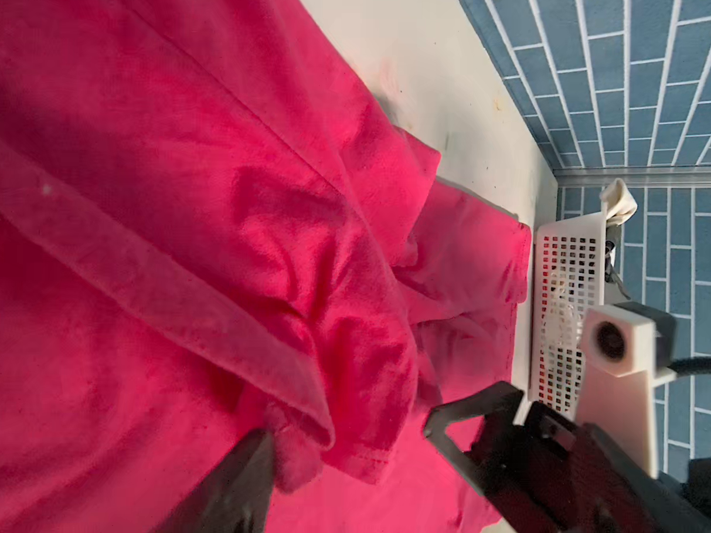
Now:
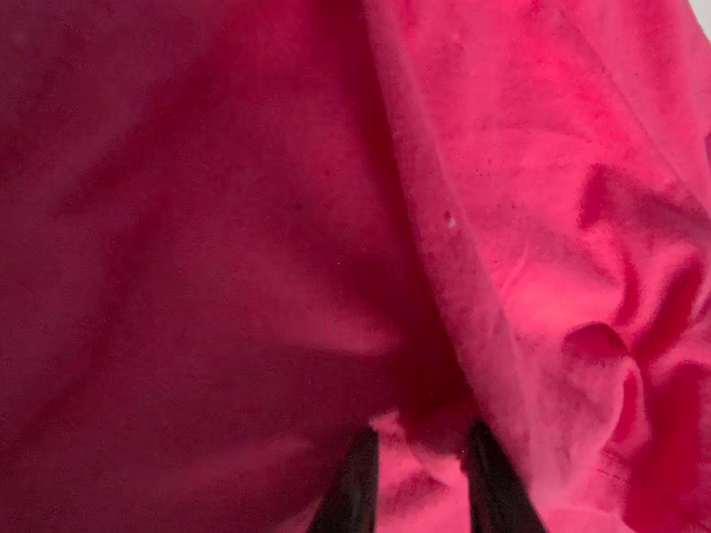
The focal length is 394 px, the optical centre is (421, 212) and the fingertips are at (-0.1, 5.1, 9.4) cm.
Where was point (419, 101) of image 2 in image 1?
out of view
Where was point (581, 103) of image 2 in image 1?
[208, 116]
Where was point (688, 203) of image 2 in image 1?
[326, 193]
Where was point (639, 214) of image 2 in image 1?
[283, 207]
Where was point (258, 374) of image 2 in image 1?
out of view
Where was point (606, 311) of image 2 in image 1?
[278, 289]
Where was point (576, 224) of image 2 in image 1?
[229, 221]
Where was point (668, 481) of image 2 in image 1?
[336, 416]
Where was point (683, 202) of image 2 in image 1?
[323, 193]
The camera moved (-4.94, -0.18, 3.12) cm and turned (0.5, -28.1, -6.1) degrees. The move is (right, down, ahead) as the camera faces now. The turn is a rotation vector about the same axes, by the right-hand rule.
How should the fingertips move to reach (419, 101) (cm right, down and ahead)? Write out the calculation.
Match in image 1: out of view, so can't triangulate
Estimated depth ≈ 8.3 cm
Right of the camera ≈ -0.1 cm
Down from the camera ≈ -2.2 cm
Offset = (right, down, depth) - fingertips = (-0.1, -2.2, 8.3) - (-0.1, 5.1, 9.4) = (0.0, -7.3, -1.1) cm
Is that point where the fingertips would close? no
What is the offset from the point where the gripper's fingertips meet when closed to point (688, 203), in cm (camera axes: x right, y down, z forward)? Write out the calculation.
Match in image 1: (326, 193)
Lens distortion: small
Corrected for the turn = (326, 193) rotated by (-0.5, 28.1, 6.1) degrees = (525, 197)
Disparity in x = 525 - 688 = -163 px
Pixels from centre = 525 - 421 = 104 px
Depth = (focal length × move right - pixels from centre × move ahead) / disparity = (394 × (-4.94) - 104 × 3.12) / (-163) = (-1946.36 - 324.48) / (-163) = -2270.84 / (-163) = 13.9 cm
Right of the camera = (x - centre x) × depth / focal length = (688 - 421) × 13.9 / 394 = 9.4 cm
Down from the camera = (y - centre y) × depth / focal length = (203 - 212) × 13.9 / 394 = -0.3 cm
Offset = (right, down, depth) - fingertips = (9.4, -0.3, 13.9) - (-0.1, 5.1, 9.4) = (9.5, -5.4, 4.5) cm
Is that point where the fingertips would close? no
